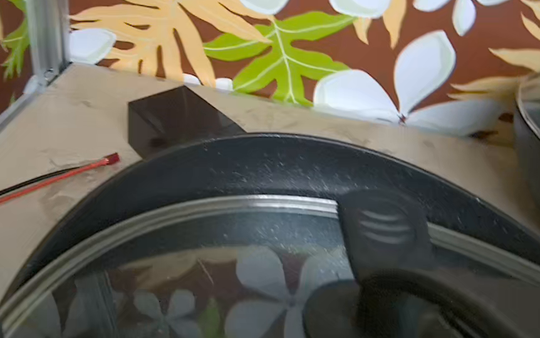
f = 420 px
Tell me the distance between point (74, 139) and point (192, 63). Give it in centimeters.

Approximately 20.3 centimeters.

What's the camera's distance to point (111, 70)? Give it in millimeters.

It's about 535 millimeters away.

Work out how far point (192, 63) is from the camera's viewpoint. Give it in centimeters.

54.7 centimeters from the camera.

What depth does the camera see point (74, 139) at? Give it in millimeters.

I'd estimate 400 millimeters.

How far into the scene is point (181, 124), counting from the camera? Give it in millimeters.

I'd estimate 372 millimeters.

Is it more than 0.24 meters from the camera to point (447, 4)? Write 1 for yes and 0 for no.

1

